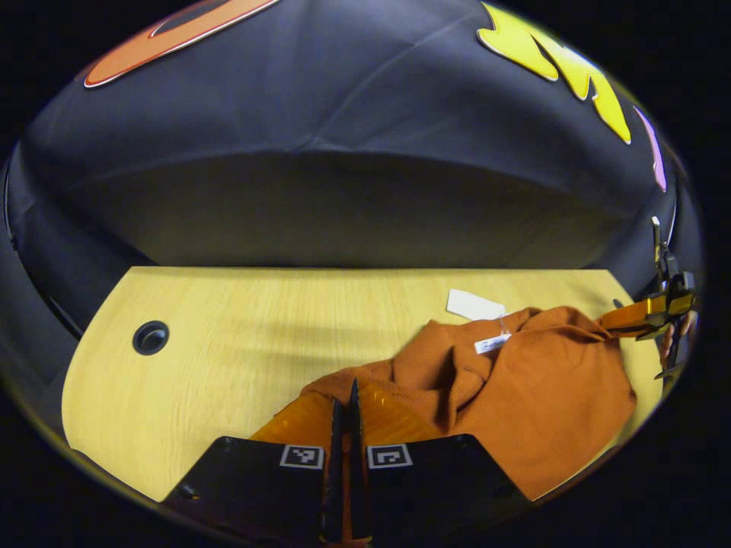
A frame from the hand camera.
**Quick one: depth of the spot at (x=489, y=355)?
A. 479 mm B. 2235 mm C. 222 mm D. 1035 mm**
C

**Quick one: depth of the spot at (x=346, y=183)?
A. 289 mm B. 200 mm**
B

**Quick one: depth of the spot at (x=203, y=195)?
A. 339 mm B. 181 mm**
B

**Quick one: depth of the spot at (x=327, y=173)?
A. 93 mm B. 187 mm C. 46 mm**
B

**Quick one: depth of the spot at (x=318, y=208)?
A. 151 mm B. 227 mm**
B

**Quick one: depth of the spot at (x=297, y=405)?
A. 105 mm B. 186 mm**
A

